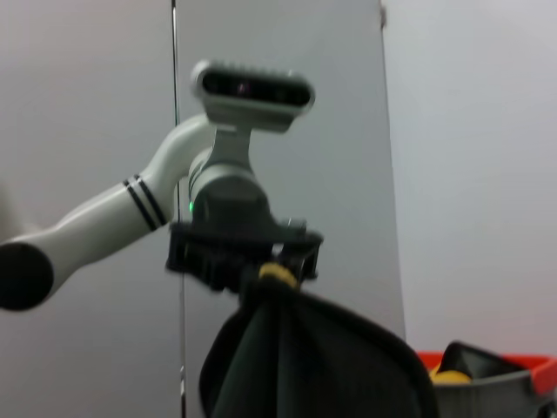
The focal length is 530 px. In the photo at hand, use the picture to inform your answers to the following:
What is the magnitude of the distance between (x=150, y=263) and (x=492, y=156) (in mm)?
541

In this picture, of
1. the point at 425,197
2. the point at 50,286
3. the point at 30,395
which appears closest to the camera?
the point at 50,286

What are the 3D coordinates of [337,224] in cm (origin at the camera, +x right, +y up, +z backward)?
(9.3, -2.4, -92.8)

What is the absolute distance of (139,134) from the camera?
0.855 metres

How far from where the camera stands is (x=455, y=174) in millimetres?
844

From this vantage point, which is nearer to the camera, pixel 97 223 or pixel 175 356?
pixel 97 223

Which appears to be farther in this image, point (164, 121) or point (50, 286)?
point (164, 121)

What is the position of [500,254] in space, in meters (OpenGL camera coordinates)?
(0.313, -0.064, -0.768)

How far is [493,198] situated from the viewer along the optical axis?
2.560ft

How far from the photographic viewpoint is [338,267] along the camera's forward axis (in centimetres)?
91.9

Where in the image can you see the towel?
(313, 357)

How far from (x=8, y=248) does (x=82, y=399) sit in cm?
38.2

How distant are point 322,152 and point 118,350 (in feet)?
1.528

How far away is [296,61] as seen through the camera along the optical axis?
94.4 cm

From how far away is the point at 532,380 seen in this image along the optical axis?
551mm

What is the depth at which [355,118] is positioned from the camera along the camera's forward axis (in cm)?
96.5

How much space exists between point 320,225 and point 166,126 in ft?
1.014

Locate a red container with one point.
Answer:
(545, 374)

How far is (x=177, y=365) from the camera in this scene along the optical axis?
812 millimetres
